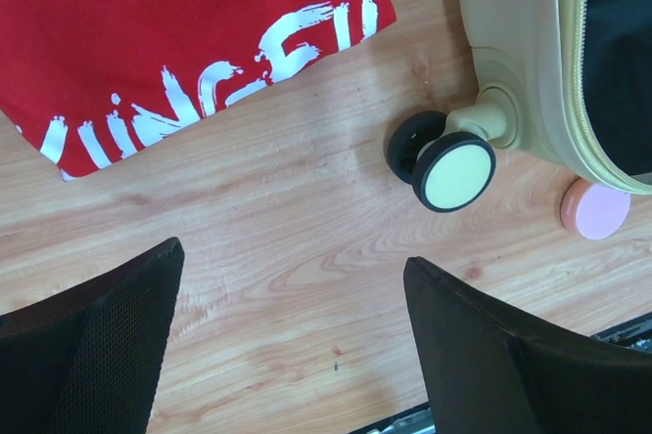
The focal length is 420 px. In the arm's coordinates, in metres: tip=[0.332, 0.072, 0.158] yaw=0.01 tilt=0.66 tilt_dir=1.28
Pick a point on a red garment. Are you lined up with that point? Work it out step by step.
Red garment: at (112, 50)
Spot straight below the gripper: (247, 179)
Offset right in the image ≈ -0.077 m
Offset up in the image ≈ 0.079 m
Image right, in the arm's axes = (cos(yaw), sin(yaw)) = (cos(0.01), sin(0.01)) = (1.000, 0.010)
Image up, in the arm's axes = (-sin(yaw), cos(yaw)) = (-0.010, 1.000)
Move = offset right * image right + offset up * image up = -0.077 * (1.000, 0.010) + 0.079 * (-0.010, 1.000) = (-0.078, 0.078) m
Target = tip + move = (0.332, 0.072) + (-0.078, 0.078) = (0.254, 0.150) m
Length of the move = sqrt((-0.078)^2 + 0.078^2) = 0.110 m
Lined up (within 0.02 m)? 0.110 >= 0.02, so no
